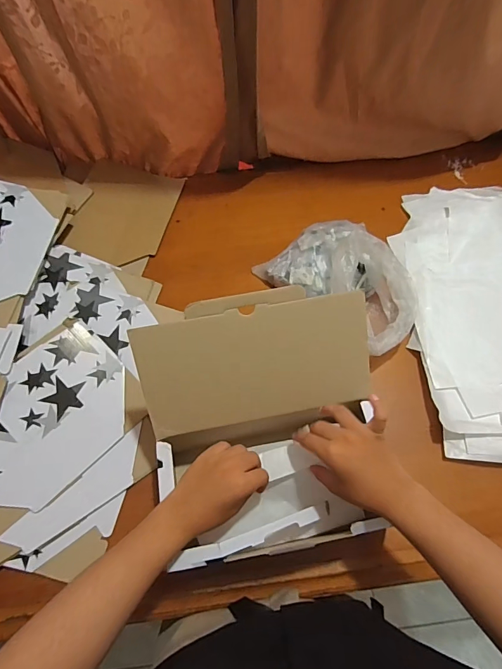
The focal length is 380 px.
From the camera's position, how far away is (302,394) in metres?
0.48

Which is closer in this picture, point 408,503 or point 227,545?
point 408,503

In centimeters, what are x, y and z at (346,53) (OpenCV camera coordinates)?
(15.9, -47.0, 65.0)

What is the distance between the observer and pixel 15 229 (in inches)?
25.78

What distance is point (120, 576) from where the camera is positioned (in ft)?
1.17

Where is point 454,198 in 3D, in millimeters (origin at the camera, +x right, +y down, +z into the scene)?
(391, -261, 743)

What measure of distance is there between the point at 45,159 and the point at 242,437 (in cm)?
72.1

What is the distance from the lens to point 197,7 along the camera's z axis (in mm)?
554

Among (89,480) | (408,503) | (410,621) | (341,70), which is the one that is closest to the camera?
(408,503)

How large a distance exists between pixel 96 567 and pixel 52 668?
7.5 centimetres

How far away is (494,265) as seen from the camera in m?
0.66

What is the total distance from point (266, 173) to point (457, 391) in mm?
584

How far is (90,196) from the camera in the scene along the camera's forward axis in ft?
2.50

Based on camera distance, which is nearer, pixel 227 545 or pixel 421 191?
pixel 227 545

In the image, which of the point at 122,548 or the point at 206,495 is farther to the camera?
the point at 206,495

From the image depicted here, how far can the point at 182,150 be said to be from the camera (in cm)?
78.2

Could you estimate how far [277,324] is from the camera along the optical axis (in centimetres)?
45.7

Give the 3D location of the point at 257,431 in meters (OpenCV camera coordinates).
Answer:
(0.007, 0.123, 0.482)

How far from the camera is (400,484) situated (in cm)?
37.8

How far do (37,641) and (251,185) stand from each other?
792mm

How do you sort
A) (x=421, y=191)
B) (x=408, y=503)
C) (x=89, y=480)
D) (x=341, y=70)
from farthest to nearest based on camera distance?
(x=421, y=191), (x=341, y=70), (x=89, y=480), (x=408, y=503)

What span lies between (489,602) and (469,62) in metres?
0.72

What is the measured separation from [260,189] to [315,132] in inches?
5.98
